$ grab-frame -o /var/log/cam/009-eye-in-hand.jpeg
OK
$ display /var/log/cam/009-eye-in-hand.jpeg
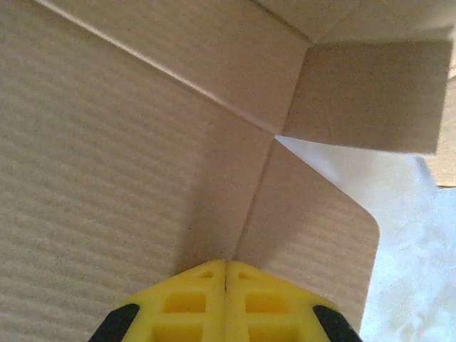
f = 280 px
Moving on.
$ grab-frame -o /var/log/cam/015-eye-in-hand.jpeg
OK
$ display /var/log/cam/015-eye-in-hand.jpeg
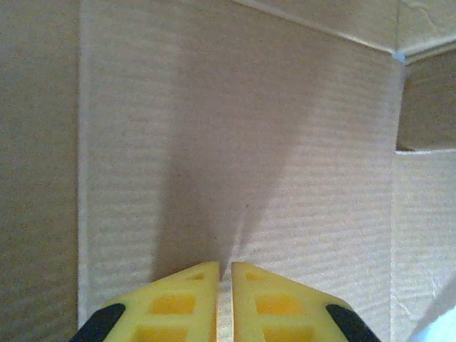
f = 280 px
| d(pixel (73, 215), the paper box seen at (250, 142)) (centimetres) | 6.3 |
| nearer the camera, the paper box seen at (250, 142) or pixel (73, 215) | pixel (73, 215) |
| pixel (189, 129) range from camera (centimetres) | 9.5 |
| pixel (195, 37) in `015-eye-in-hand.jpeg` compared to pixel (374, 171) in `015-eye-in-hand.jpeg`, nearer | pixel (195, 37) in `015-eye-in-hand.jpeg` |
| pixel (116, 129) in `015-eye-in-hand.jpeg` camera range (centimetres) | 8.5 |
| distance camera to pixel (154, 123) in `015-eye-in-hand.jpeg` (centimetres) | 9.0 |
